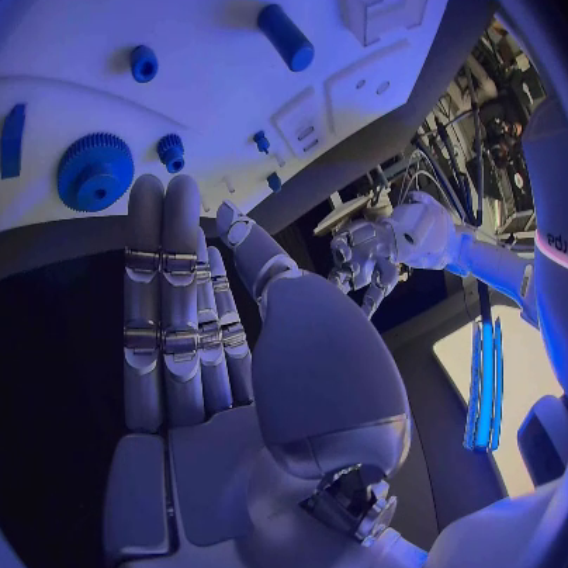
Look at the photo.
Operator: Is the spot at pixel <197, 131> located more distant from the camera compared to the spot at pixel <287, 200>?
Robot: no
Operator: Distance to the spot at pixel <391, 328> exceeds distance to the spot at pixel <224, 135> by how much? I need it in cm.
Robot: about 254.5 cm
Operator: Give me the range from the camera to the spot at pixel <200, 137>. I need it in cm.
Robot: about 13.7 cm
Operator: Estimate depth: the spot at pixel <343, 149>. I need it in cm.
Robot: about 33.8 cm
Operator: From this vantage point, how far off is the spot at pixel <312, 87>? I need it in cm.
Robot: about 15.2 cm
